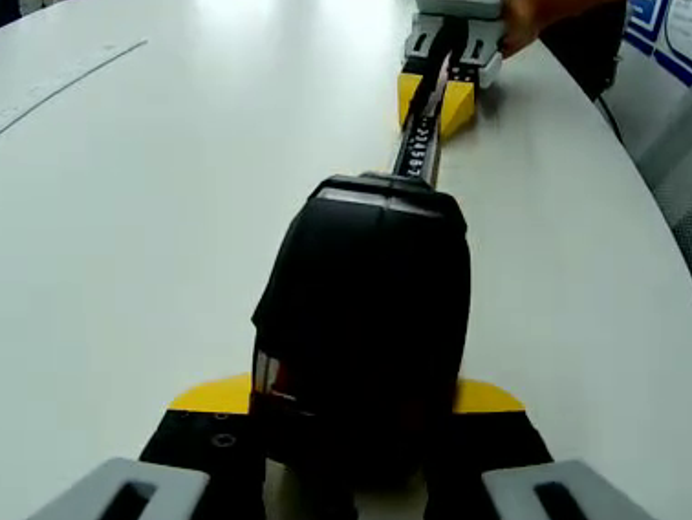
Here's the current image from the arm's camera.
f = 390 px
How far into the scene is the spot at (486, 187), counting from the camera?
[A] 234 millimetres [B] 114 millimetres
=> [A] 234 millimetres
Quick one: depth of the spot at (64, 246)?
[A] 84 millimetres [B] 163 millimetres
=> [B] 163 millimetres
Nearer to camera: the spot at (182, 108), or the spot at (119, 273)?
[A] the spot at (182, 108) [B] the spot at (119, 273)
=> [B] the spot at (119, 273)
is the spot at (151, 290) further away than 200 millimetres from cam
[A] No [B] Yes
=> [A] No
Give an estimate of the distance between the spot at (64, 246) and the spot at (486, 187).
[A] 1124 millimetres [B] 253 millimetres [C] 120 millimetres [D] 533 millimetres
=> [B] 253 millimetres
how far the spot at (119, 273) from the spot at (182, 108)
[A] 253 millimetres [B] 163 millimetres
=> [B] 163 millimetres
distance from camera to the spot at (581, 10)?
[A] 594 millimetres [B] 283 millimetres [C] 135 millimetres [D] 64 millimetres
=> [B] 283 millimetres
